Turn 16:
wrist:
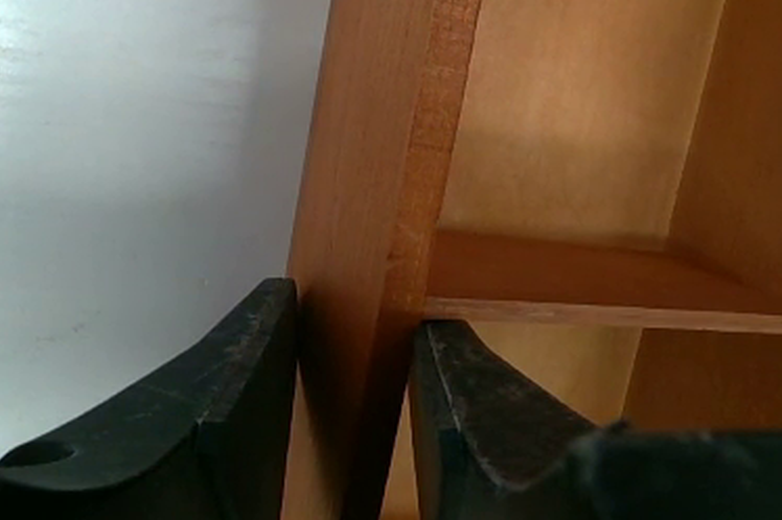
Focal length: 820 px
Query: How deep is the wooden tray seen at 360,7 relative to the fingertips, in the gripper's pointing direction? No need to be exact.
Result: 1 in
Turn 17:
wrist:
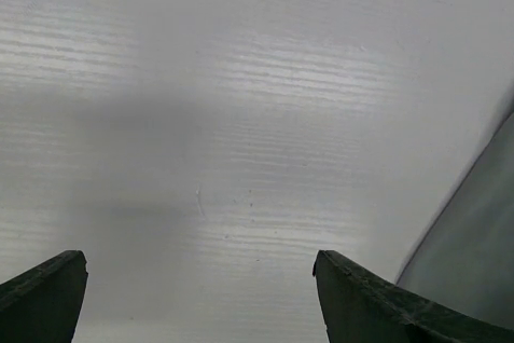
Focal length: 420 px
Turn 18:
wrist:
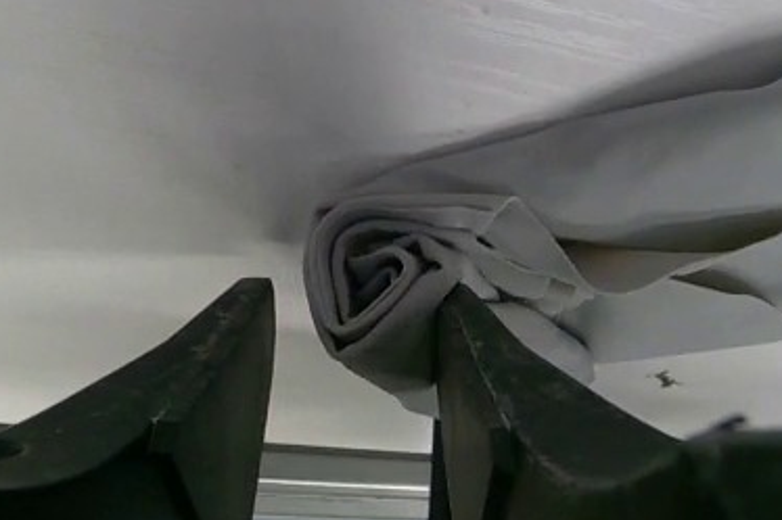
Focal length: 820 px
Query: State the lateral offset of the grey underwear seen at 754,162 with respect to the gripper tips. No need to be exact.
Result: 3 in right
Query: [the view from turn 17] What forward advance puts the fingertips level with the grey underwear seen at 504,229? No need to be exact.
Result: 4 in
